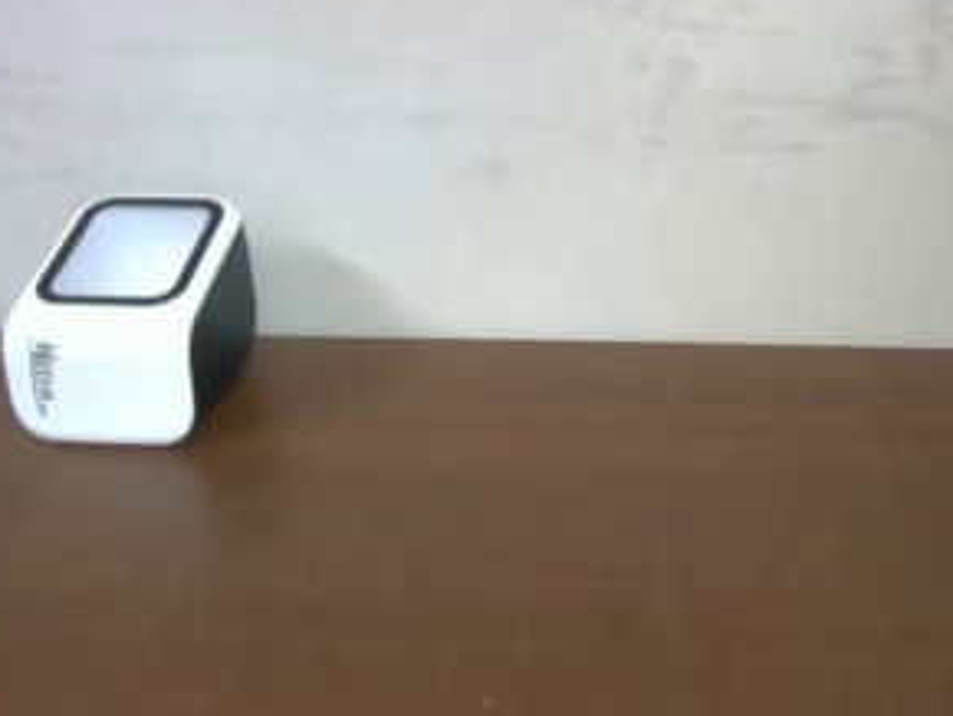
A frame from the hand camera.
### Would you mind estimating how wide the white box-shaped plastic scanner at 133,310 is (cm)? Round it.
12

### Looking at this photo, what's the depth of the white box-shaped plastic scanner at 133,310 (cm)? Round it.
49

